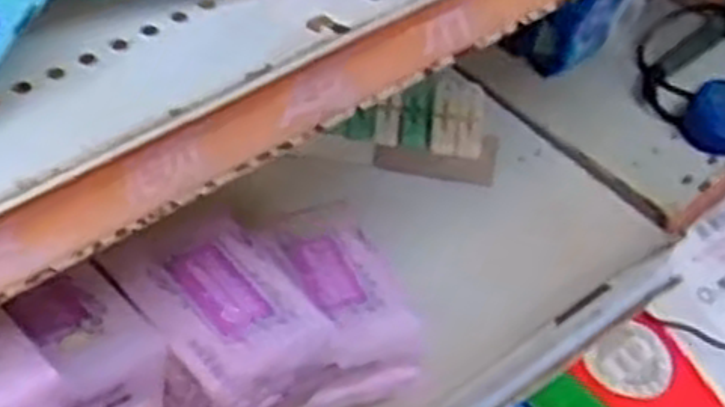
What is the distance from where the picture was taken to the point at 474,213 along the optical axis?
2.530 ft

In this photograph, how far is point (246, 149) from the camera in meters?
0.386

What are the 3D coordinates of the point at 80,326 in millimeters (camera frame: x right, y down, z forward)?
(-124, 54, 501)

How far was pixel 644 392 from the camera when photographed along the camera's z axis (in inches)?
38.84

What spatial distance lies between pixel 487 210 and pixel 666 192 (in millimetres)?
138

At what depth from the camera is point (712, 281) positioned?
3.623 ft

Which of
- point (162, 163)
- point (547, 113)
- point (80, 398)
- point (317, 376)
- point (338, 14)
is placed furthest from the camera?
point (547, 113)

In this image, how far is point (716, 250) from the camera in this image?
111.4cm

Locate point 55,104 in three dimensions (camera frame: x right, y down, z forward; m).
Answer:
(-0.097, -0.031, 0.360)

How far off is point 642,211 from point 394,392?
0.259m

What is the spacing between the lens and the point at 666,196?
82.6 cm

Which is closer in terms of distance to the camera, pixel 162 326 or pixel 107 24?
pixel 107 24

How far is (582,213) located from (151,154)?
1.593 feet

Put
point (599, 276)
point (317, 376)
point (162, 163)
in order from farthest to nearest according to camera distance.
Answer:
point (599, 276), point (317, 376), point (162, 163)

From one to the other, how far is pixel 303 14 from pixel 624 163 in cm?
48.1

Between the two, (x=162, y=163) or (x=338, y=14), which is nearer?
(x=162, y=163)

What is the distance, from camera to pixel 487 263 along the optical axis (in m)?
0.725

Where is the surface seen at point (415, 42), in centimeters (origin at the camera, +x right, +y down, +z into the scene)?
(1.9, -5.9, 43.3)

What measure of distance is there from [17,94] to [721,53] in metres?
0.667

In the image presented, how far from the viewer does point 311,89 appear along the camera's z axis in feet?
1.324

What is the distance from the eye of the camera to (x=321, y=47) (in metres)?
0.399

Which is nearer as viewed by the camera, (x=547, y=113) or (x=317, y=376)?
(x=317, y=376)

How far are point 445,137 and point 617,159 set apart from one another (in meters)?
0.127
